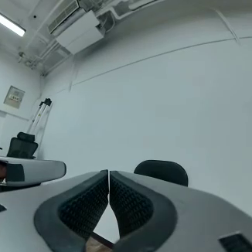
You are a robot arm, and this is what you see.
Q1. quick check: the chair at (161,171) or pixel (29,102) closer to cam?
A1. The chair at (161,171).

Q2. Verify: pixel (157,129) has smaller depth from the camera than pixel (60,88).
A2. Yes.

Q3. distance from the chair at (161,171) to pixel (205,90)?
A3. 0.71 meters.

